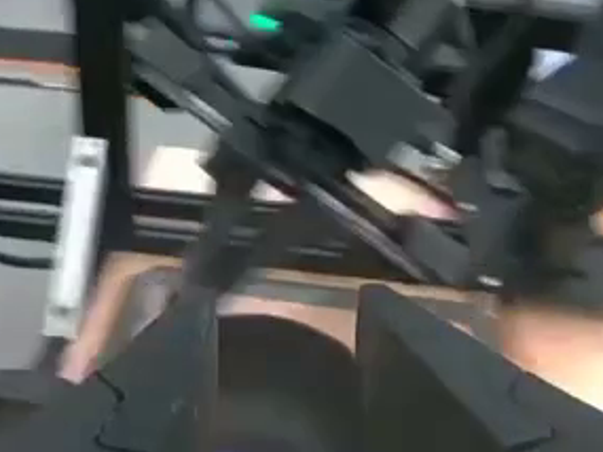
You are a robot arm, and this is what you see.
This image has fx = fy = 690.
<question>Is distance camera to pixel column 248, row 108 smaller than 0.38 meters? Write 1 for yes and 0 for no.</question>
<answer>1</answer>
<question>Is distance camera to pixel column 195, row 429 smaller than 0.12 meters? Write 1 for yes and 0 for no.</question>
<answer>1</answer>
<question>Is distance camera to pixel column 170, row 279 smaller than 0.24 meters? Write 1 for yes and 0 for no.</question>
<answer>0</answer>
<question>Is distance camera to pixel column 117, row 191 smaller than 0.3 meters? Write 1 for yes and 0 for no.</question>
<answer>0</answer>
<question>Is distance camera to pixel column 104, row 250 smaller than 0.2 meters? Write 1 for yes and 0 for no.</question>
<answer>0</answer>
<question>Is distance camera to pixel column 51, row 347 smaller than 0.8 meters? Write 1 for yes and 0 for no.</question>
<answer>1</answer>
